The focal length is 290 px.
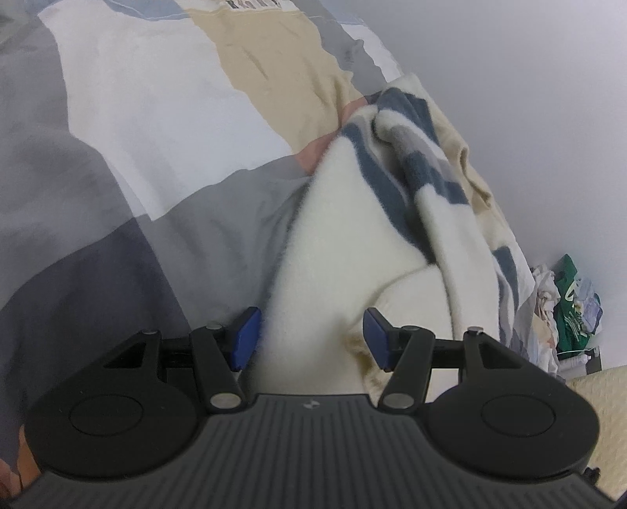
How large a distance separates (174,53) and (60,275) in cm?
19.0

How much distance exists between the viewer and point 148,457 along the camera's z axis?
1.50 inches

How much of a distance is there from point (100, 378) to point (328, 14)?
61.8 cm

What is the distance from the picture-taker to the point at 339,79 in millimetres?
351

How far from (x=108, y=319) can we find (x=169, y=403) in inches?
2.90

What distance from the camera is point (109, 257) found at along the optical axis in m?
0.111

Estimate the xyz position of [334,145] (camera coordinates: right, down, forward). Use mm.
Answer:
(18, -87, 243)

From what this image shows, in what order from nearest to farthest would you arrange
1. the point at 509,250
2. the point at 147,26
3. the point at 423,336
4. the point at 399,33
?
the point at 423,336 → the point at 147,26 → the point at 509,250 → the point at 399,33

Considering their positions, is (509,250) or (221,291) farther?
(509,250)

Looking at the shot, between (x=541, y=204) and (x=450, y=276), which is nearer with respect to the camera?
(x=450, y=276)

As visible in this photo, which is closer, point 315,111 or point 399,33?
point 315,111

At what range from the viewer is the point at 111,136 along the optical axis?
0.424 ft

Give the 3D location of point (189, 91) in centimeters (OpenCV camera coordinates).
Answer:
(-9.2, -11.6, 18.3)

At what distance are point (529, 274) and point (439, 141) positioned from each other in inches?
18.46

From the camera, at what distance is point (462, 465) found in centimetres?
3.8

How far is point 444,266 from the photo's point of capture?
273mm

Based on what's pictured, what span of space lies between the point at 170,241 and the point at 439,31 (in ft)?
3.983

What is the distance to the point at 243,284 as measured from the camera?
160mm

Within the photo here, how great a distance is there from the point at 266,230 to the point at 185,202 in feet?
0.178

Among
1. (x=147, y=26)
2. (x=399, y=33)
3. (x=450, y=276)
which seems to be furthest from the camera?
(x=399, y=33)

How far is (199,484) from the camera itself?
3.5 cm

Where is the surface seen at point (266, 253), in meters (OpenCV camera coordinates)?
(-0.028, 0.005, 0.177)

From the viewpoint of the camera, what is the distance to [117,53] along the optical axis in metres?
0.143
